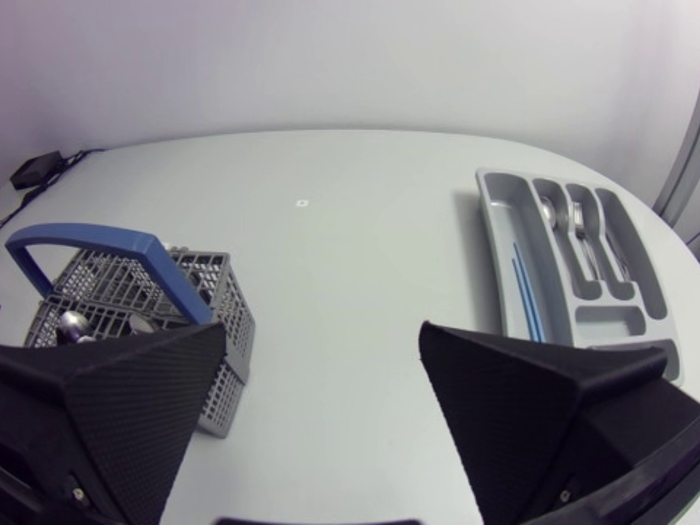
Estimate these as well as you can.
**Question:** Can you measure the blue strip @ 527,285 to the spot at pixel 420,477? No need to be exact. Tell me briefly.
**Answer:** Roughly 11 inches.

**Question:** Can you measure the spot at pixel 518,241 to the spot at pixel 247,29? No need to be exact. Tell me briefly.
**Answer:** Roughly 25 inches.

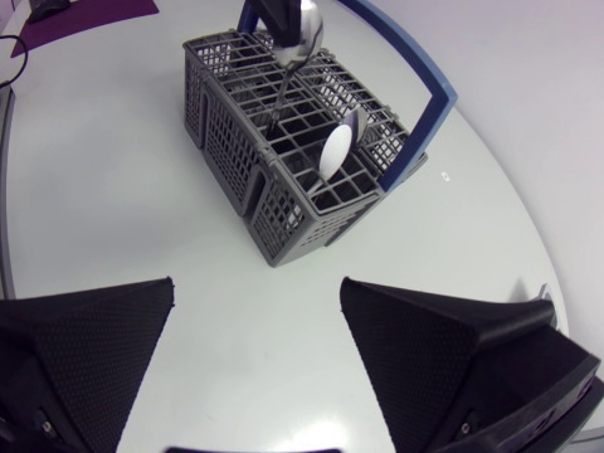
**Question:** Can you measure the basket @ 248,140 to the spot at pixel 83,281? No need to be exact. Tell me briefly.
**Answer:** Roughly 8 inches.

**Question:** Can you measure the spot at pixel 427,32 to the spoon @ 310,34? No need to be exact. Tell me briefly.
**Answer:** Roughly 27 inches.

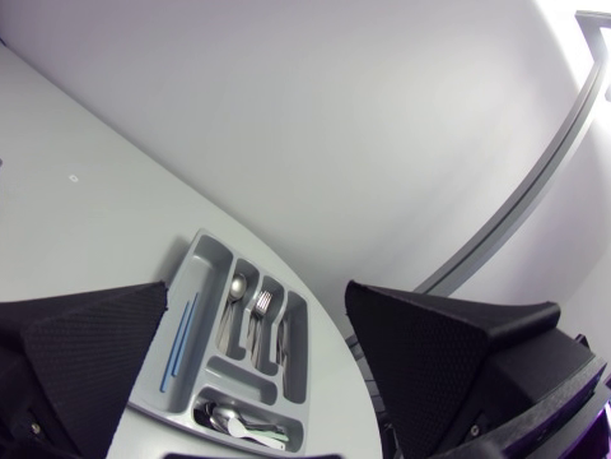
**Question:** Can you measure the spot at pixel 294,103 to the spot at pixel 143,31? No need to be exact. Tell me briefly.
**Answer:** Roughly 17 inches.

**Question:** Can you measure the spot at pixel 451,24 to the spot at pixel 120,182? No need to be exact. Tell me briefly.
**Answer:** Roughly 36 inches.

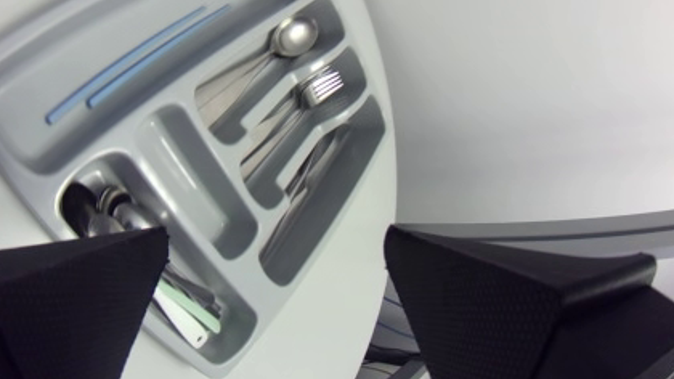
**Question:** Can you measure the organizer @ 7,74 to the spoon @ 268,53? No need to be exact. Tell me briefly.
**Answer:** Roughly 10 inches.

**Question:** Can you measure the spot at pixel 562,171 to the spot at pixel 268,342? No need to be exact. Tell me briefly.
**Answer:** Roughly 26 inches.

